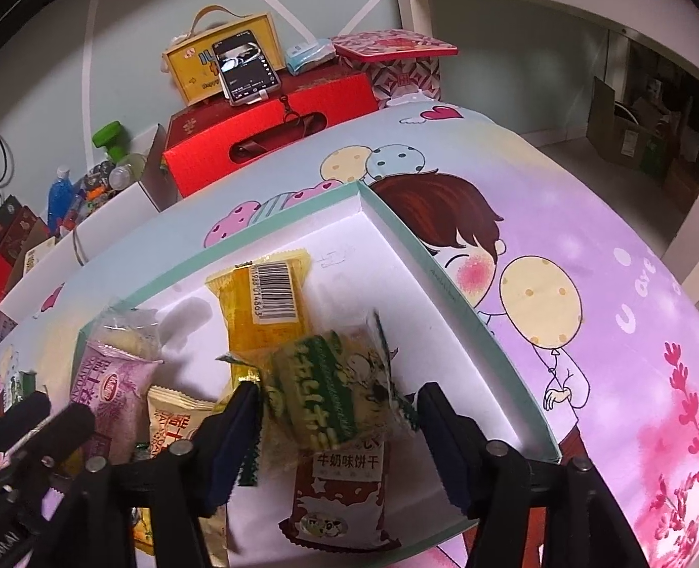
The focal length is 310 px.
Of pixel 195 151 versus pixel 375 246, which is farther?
pixel 195 151

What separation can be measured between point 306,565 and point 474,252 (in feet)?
0.720

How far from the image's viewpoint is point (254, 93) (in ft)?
1.247

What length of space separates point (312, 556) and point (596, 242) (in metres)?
0.288

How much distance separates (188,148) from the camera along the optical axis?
0.377m

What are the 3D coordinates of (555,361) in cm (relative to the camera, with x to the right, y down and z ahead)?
(12.1, 4.3, 14.9)

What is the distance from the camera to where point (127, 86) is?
432mm

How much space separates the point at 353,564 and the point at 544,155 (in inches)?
14.81

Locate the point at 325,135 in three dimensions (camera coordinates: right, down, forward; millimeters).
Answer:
(-28, -187, 358)

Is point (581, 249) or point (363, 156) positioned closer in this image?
point (581, 249)

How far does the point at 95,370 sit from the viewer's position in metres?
0.137

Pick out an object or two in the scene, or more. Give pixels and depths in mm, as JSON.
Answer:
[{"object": "red-and-white milk biscuit packet", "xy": [340, 494], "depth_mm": 113}, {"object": "green-and-yellow crinkled biscuit packet", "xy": [335, 393], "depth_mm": 113}]

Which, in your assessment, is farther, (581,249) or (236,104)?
(236,104)

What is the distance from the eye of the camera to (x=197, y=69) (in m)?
0.418

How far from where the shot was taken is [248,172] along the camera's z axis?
0.350m

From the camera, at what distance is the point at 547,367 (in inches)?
5.84

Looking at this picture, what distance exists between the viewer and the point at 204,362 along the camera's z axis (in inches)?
7.76

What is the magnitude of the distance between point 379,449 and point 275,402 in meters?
0.054
